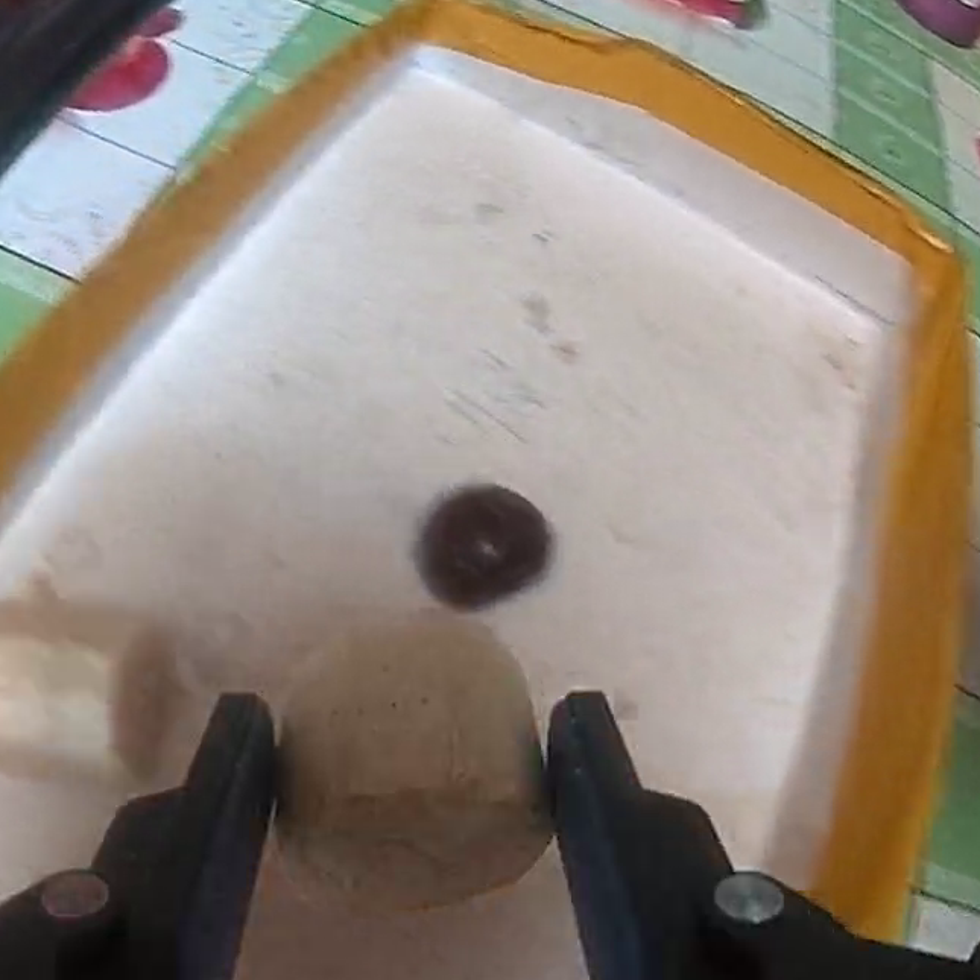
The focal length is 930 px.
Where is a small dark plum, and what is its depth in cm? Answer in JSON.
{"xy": [485, 546], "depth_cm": 18.9}
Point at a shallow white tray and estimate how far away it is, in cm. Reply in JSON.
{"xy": [945, 406], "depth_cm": 21.5}
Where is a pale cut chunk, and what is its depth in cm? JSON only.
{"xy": [56, 702], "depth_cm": 14.4}
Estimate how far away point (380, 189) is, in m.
0.25
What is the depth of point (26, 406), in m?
0.17
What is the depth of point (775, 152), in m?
0.25
